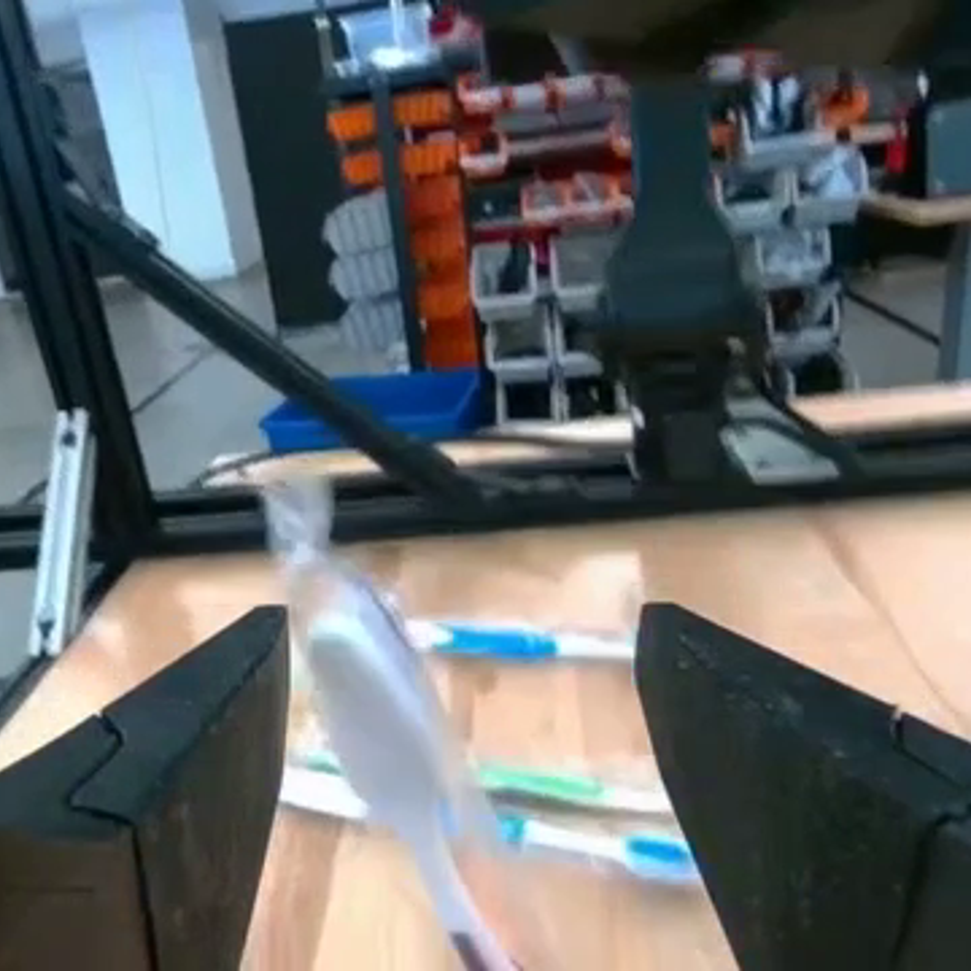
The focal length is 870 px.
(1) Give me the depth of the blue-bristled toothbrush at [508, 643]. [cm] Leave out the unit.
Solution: 41.7
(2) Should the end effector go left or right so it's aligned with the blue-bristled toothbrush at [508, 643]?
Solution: right
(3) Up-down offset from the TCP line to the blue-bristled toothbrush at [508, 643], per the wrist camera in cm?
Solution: down 16.0
